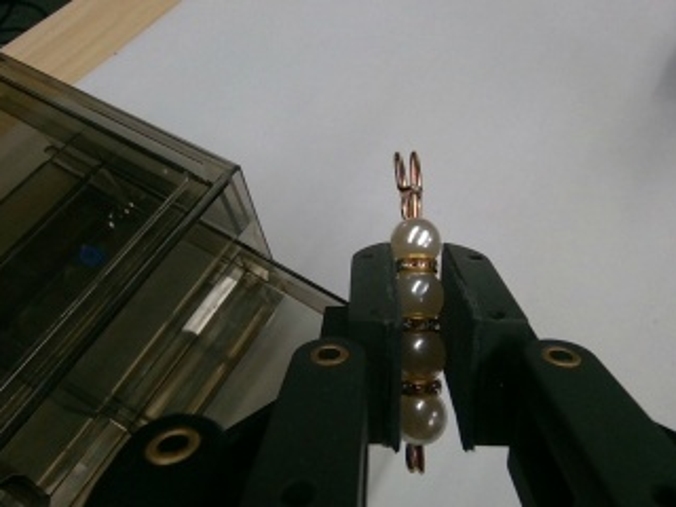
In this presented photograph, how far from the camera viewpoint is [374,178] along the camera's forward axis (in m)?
0.269

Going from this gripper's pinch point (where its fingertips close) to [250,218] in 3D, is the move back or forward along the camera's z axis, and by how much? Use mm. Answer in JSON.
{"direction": "forward", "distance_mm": 55}

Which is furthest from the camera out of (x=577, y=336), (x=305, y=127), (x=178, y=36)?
(x=178, y=36)

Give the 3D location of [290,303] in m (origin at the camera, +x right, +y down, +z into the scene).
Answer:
(-0.024, 0.025, 0.236)

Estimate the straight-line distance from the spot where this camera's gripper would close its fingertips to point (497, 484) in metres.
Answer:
0.135

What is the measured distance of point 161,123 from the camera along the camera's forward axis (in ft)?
0.965

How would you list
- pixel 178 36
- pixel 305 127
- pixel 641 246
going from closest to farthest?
pixel 641 246
pixel 305 127
pixel 178 36

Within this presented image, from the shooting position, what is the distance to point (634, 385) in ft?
0.685

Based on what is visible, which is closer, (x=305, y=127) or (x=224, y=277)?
(x=224, y=277)

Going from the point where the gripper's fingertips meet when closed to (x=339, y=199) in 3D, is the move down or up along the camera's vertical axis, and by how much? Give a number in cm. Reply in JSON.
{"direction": "up", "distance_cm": 3.7}

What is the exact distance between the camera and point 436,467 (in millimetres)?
198

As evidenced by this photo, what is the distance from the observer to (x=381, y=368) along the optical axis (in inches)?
2.99

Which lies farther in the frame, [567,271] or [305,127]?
[305,127]

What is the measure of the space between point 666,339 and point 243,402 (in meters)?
0.211

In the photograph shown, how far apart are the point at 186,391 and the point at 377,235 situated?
0.122 metres

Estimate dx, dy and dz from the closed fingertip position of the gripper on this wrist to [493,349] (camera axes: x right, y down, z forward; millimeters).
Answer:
(5, 9, -40)

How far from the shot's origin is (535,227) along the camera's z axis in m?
0.249

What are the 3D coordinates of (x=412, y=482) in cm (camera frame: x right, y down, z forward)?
(3.3, 9.9, 19.6)

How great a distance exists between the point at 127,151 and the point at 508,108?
23.2 centimetres

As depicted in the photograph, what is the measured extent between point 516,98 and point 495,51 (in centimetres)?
4.5

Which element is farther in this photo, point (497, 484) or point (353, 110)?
point (353, 110)

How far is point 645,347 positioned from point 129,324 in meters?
0.230

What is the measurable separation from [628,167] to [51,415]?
0.306 meters

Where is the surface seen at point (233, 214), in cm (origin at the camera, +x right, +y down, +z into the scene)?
(-3.5, -1.3, 15.6)

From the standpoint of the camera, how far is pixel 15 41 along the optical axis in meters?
0.327

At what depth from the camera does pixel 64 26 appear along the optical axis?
33.3cm

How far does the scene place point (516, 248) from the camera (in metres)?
0.244
